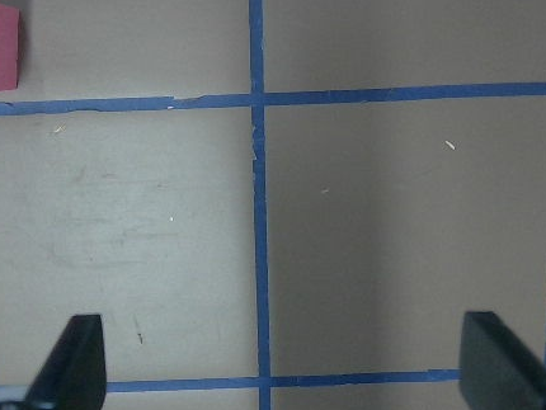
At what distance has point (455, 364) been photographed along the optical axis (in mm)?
516

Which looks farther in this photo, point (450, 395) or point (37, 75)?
point (450, 395)

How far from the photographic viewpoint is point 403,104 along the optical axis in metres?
0.46

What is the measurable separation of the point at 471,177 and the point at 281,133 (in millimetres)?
153

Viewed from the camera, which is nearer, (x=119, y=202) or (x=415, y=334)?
(x=119, y=202)

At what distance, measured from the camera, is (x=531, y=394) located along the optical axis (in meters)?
0.11

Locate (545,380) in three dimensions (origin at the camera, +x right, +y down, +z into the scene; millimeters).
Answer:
(50, 32, 114)

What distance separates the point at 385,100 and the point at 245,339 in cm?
22.4

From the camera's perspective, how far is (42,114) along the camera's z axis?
17.40 inches

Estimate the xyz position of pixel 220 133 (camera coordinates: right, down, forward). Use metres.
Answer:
(-0.041, -0.055, 0.454)

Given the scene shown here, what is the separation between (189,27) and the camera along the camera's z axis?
43.1cm

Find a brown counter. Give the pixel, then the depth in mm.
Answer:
(406, 245), 485 mm

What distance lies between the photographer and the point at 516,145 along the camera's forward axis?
0.47 m

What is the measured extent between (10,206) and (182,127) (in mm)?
151

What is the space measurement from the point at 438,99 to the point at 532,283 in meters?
0.17

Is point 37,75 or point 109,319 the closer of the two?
point 37,75

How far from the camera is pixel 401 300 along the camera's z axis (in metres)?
0.50

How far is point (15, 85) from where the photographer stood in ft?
1.42
